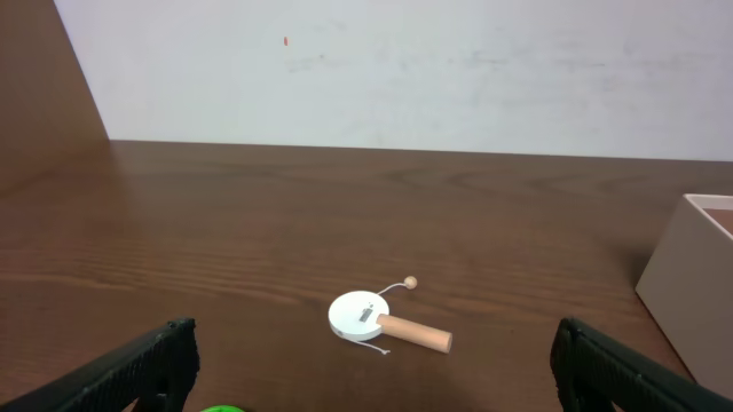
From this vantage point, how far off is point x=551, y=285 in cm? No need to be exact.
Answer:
34
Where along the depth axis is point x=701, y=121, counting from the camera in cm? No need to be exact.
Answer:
53
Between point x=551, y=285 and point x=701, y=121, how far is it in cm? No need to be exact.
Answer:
41
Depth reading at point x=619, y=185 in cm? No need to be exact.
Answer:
50
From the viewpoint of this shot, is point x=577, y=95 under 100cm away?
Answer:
yes
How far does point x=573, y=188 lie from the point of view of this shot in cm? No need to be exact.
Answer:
50
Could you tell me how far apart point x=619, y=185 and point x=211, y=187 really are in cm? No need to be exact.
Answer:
56
